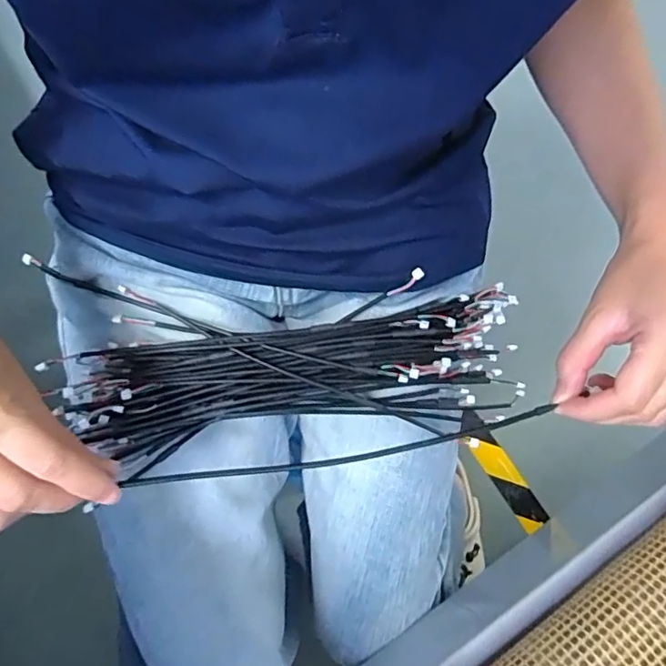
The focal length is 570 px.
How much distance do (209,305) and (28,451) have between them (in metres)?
0.19

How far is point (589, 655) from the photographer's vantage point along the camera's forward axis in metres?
0.29

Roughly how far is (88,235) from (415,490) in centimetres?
30.2

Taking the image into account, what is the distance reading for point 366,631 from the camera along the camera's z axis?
1.452ft

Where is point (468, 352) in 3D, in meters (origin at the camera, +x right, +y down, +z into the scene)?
(0.099, 0.014, 0.414)

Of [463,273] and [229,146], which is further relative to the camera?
[463,273]

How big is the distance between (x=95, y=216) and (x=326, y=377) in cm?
18.9

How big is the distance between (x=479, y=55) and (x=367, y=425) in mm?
258

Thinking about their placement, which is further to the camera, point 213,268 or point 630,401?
point 213,268

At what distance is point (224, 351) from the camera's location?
38.6 centimetres

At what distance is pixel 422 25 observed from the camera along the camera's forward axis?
0.28m

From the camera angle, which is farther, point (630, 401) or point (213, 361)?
point (213, 361)

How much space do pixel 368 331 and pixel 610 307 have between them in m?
0.16

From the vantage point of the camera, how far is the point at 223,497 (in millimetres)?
401

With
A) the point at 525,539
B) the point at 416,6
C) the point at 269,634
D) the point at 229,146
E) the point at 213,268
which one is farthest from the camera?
the point at 525,539

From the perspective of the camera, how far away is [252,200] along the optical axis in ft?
1.10

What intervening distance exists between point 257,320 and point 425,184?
0.501 feet

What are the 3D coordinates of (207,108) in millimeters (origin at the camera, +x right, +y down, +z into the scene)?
(-64, -115, 291)

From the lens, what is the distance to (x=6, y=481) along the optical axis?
0.23 meters

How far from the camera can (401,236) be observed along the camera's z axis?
380mm

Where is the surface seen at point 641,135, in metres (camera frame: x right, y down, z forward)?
(0.175, -0.112, 0.321)

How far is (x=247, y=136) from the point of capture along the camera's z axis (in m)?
0.30

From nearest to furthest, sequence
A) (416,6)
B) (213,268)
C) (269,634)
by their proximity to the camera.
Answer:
(416,6) → (213,268) → (269,634)
